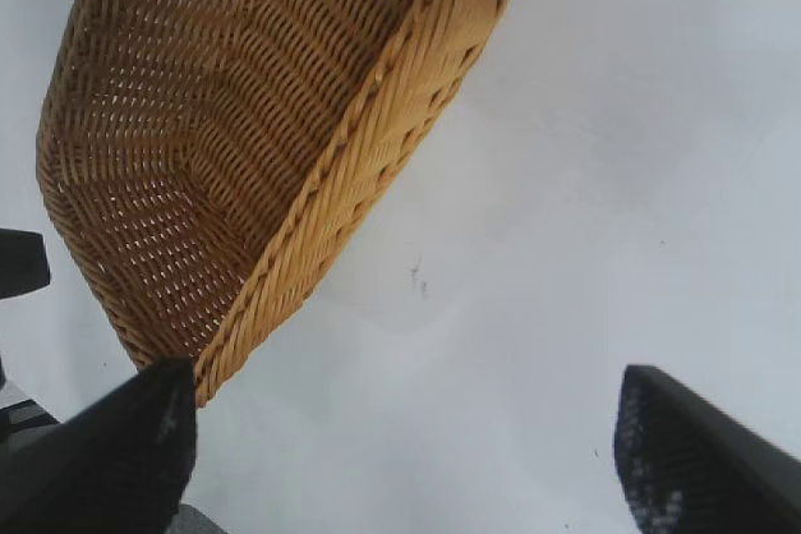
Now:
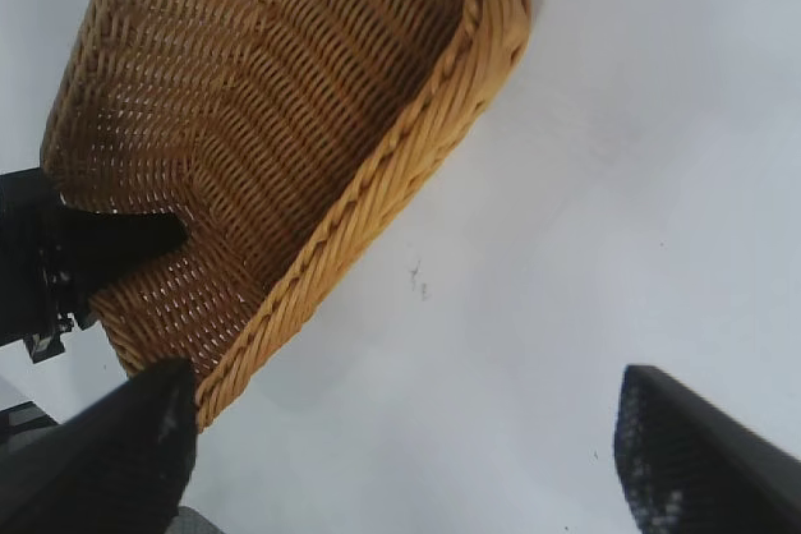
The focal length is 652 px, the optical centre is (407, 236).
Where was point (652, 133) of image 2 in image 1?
[651, 128]
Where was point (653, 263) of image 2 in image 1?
[653, 260]
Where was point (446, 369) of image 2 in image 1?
[445, 367]
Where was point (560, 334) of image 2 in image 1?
[559, 331]
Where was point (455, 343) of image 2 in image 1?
[454, 340]
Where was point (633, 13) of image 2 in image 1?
[632, 7]
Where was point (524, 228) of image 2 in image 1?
[523, 224]
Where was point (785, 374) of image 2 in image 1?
[785, 371]
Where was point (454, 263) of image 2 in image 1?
[453, 260]
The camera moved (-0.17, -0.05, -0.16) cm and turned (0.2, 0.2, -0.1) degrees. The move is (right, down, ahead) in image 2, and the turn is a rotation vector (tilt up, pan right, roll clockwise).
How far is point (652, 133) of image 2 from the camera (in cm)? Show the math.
In image 1: (651, 128)
Lens distortion: small
With the camera's turn undone = (651, 128) rotated by (-0.2, -0.2, 0.1) degrees = (648, 131)
Shift in x = 648 - 652 = -4 px, too small to triangulate
Estimated depth ≈ 24.5 cm
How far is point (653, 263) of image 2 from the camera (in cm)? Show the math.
In image 1: (653, 260)
Lens distortion: small
With the camera's turn undone = (653, 260) rotated by (-0.2, -0.2, 0.1) degrees = (650, 263)
Shift in x = 650 - 653 = -3 px, too small to triangulate
Estimated depth ≈ 25.0 cm
